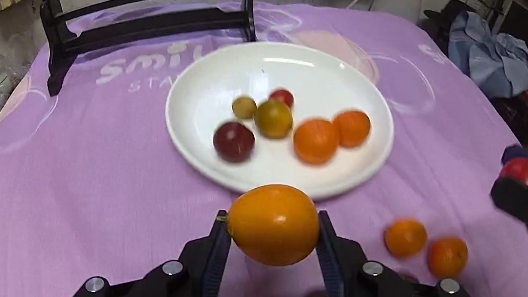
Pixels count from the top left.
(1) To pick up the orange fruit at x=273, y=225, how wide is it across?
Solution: 3.7 centimeters
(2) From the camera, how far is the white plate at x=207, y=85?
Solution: 31.9 centimeters
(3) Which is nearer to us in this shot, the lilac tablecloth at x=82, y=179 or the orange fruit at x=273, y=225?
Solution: The orange fruit
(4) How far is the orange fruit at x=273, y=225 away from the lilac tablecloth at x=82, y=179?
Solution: 24.1 centimeters
